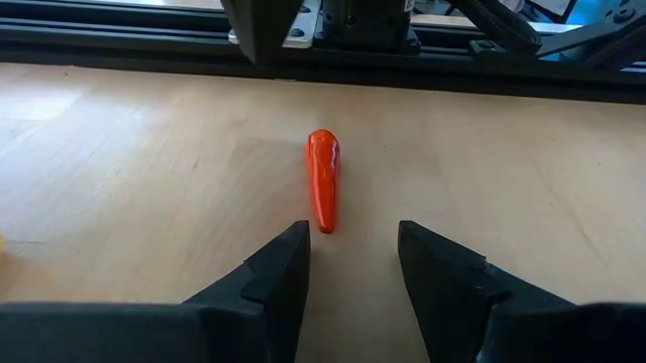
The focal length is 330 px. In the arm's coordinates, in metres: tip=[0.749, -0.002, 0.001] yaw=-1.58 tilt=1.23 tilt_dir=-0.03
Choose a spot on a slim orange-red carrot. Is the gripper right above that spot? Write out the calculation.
Slim orange-red carrot: pixel (323, 192)
Going straight down, the gripper lands at: (355, 241)
Offset right in the picture ≈ -0.011 m
Offset up in the picture ≈ 0.004 m
Picture right, in the arm's axes = (cos(yaw), sin(yaw)) = (cos(-1.58), sin(-1.58)) = (-0.009, -1.000)
Picture up, in the arm's axes = (-sin(yaw), cos(yaw)) = (1.000, -0.009)
Move = offset right × picture right + offset up × picture up = -0.011 × (-0.009, -1.000) + 0.004 × (1.000, -0.009) = (0.004, 0.011) m
New position = tip + move = (0.749, -0.002) + (0.004, 0.011) = (0.753, 0.009) m
Length of the move = √(0.004² + 0.011²) = 0.012 m
Lined up (within 0.02 m)? 0.012 < 0.02, so yes
